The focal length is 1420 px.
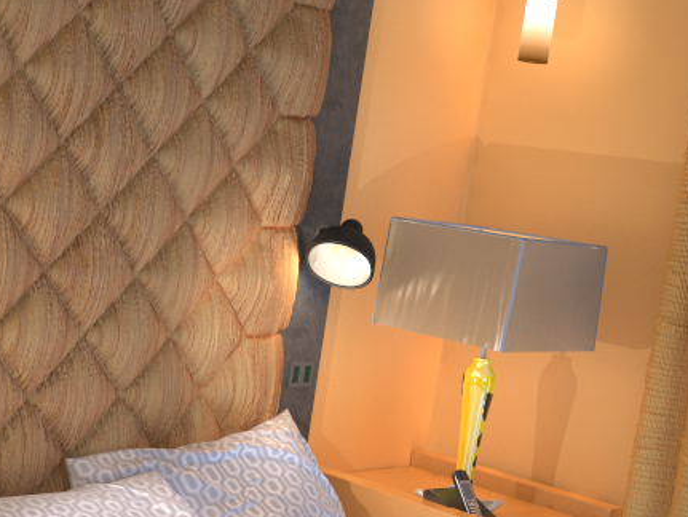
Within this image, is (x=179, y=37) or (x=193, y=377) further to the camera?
(x=193, y=377)

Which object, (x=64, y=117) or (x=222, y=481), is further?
(x=222, y=481)

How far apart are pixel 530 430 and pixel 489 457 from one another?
17 cm

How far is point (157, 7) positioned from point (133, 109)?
0.80ft

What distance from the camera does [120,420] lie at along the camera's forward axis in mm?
3380

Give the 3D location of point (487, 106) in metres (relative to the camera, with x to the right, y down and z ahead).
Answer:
(0.45, -0.48, 4.56)

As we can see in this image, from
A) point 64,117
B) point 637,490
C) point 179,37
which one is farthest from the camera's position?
point 637,490

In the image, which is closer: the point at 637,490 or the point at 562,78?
the point at 637,490

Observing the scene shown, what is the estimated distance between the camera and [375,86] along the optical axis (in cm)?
413

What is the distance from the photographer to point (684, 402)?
3986 millimetres

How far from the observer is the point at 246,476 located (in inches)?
137

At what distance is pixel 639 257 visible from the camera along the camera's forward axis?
4235mm

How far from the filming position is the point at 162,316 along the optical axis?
3.47m

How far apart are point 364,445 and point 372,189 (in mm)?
796

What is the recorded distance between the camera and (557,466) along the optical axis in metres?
4.36

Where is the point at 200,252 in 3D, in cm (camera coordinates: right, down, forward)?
(-36, -1, 351)

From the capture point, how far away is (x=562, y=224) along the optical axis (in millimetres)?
4388

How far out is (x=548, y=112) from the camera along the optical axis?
14.5 feet

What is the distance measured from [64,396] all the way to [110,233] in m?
0.39

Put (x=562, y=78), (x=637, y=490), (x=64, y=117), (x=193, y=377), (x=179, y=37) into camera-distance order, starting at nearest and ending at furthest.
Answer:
(x=64, y=117) → (x=179, y=37) → (x=193, y=377) → (x=637, y=490) → (x=562, y=78)

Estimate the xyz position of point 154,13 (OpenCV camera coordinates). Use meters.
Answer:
(-0.44, -0.57, 3.25)

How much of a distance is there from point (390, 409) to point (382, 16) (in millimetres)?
1214

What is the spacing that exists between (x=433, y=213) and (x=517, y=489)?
0.88 metres
